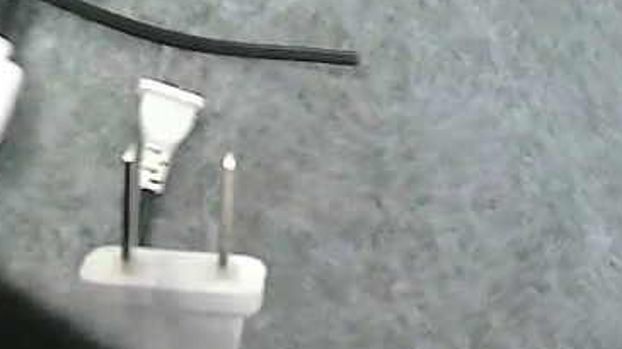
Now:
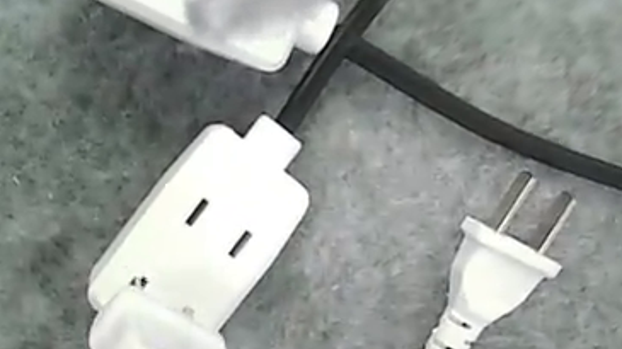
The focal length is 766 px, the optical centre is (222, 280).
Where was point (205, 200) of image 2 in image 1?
out of view
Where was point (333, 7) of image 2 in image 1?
out of view
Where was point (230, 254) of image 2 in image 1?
out of view
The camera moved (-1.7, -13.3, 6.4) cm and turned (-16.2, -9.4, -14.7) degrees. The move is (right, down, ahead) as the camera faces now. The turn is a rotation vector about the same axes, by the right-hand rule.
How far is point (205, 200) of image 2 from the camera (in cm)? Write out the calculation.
In image 1: out of view, so can't triangulate
Depth ≈ 16.6 cm
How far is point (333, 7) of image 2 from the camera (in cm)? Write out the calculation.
In image 1: out of view, so can't triangulate
Depth ≈ 16.6 cm
